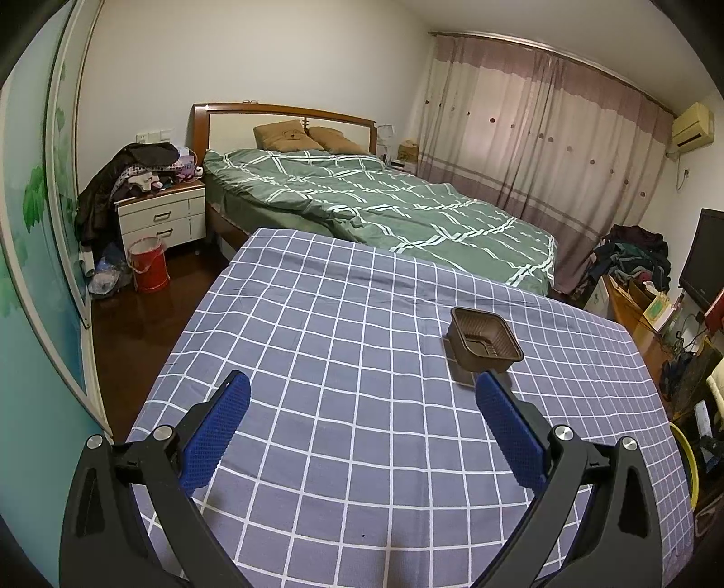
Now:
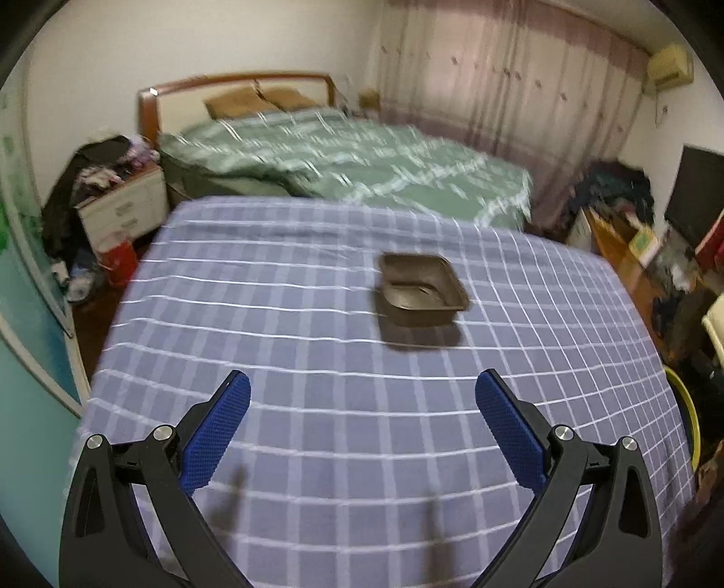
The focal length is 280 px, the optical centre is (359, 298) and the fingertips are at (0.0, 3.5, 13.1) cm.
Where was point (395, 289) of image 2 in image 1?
[466, 340]
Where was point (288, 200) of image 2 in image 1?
[358, 246]
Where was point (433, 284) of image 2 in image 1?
[488, 338]
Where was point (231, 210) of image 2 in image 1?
[307, 245]
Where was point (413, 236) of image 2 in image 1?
[473, 295]
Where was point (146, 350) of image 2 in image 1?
[227, 362]
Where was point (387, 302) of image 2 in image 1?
[465, 350]
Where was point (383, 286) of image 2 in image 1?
[453, 336]
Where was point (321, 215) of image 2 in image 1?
[393, 265]
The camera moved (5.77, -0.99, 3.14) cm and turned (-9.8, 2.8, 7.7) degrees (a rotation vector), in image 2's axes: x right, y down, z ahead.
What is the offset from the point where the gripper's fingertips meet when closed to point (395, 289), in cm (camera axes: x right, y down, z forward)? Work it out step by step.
Match in image 1: (466, 340)
Lens distortion: too large to triangulate
Depth by eye: about 23.6 cm
Right of the camera = (x - centre x) * depth / focal length = (395 - 359) * 23.6 / 280 = 3.0 cm
Down from the camera = (y - centre y) * depth / focal length = (289 - 298) * 23.6 / 280 = -0.8 cm
From the fingertips = (right, down, depth) - fingertips = (3.0, -0.8, 23.6) - (0.0, 3.5, 13.1) = (3.0, -4.3, 10.5) cm
Between the fingers? no
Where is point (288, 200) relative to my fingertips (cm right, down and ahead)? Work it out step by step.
Match in image 1: (358, 246)
Lens distortion: too large to triangulate
Depth by eye: about 30.3 cm
Right of the camera: about -8.3 cm
Down from the camera: about -11.4 cm
From the fingertips = (right, down, depth) - fingertips = (-8.3, -11.4, 30.3) - (0.0, 3.5, 13.1) = (-8.3, -14.9, 17.2) cm
Between the fingers? no
